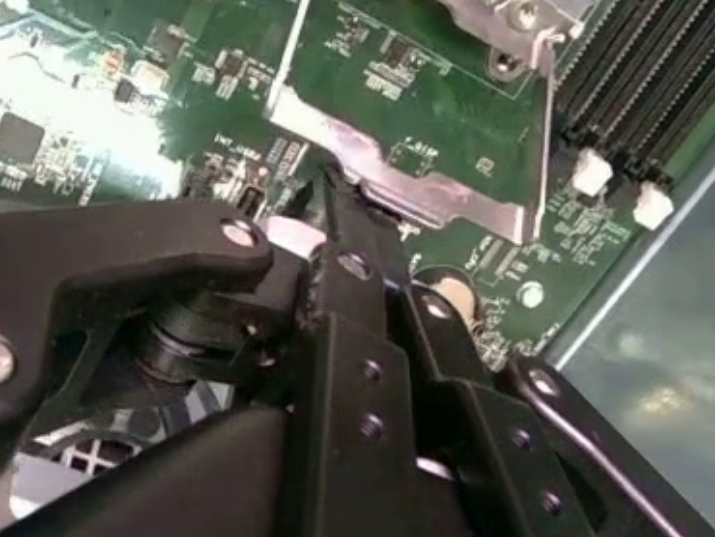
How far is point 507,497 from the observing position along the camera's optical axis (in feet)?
0.28

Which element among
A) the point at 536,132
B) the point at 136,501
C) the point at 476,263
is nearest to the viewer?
the point at 136,501

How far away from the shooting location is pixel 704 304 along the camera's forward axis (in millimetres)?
197

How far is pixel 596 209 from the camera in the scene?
0.718 ft

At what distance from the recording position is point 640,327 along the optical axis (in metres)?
0.21

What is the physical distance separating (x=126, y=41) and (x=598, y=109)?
0.390 feet

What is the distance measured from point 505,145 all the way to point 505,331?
0.193ft

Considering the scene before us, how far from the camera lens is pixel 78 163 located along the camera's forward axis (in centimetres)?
19.2

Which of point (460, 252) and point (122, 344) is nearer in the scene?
point (122, 344)

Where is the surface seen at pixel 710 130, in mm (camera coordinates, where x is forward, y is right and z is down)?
(211, 94, -37)

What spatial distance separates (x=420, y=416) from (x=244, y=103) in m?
0.11

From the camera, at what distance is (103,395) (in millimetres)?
99

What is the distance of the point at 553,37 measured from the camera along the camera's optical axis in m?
0.19

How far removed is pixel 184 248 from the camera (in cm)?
10.1

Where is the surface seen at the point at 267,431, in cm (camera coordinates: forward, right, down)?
(8.4, -1.0, 1.8)

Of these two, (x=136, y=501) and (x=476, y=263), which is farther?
(x=476, y=263)

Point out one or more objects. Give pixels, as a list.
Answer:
- open cpu cover [424, 197]
